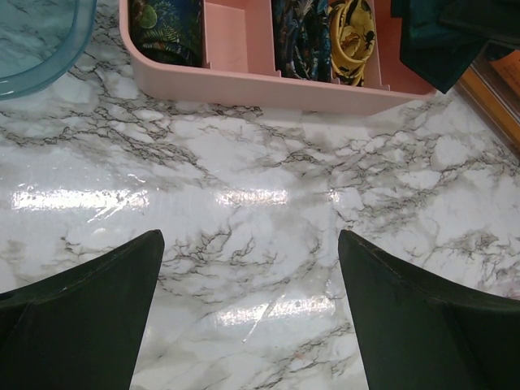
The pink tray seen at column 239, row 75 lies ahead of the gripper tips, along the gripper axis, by 152 millimeters.
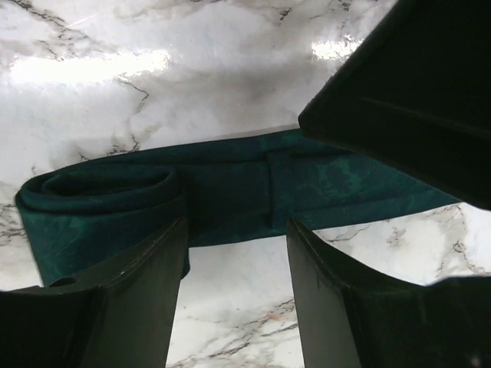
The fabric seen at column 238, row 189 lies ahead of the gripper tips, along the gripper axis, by 27 millimeters.
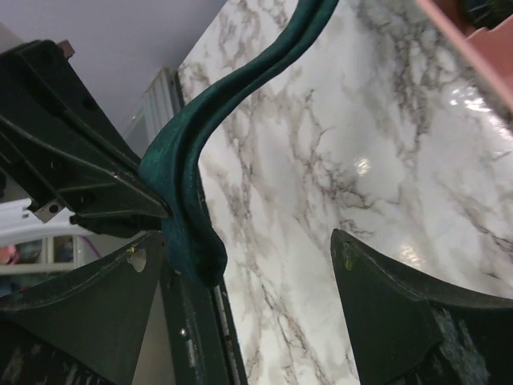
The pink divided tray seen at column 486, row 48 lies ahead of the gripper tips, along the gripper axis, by 98 millimeters.
